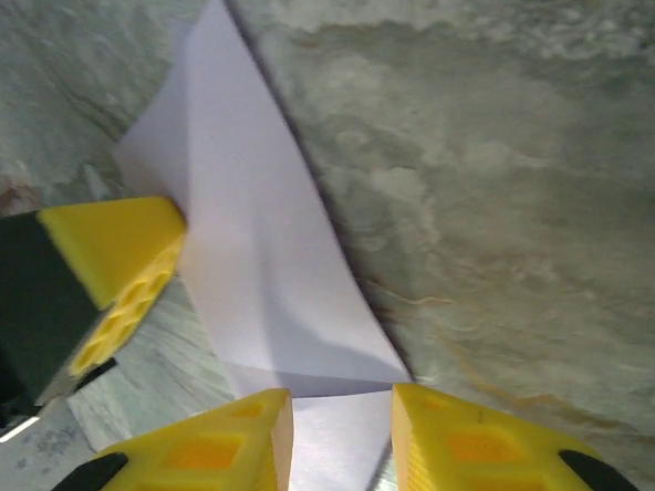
Could you check if point (230, 286) is closer to the camera than 30 cm? (Y/N) -> Y.
Could you check if point (562, 405) is closer to the camera than 14 cm? (Y/N) -> Y.
Could you check if point (393, 242) is closer to the camera than 15 cm? (Y/N) -> Y.
Could you check if point (653, 103) is closer to the camera than 2 cm? (Y/N) -> N.
Could you check if point (206, 220) is closer to the camera than 20 cm? (Y/N) -> Y.
Could you check if point (367, 20) is closer to the camera than 20 cm? (Y/N) -> Y.
What's the camera depth reading for point (330, 178)? -> 9.8 cm.
Next, the distance between point (230, 286) and point (367, 20). -> 10.1 cm.
